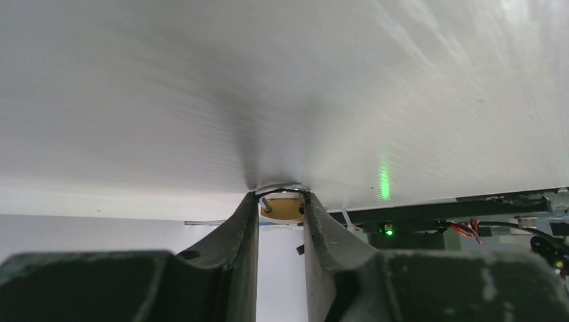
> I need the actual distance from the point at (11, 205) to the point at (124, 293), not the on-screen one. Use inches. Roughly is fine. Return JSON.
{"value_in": 10}
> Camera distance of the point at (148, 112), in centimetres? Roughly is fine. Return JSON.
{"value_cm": 6}
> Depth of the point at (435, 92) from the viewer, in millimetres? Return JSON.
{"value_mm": 49}
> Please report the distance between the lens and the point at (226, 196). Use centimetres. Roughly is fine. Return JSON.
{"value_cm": 17}
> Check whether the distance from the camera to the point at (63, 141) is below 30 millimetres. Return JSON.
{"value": false}
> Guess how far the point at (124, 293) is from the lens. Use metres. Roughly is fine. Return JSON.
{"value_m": 0.03}
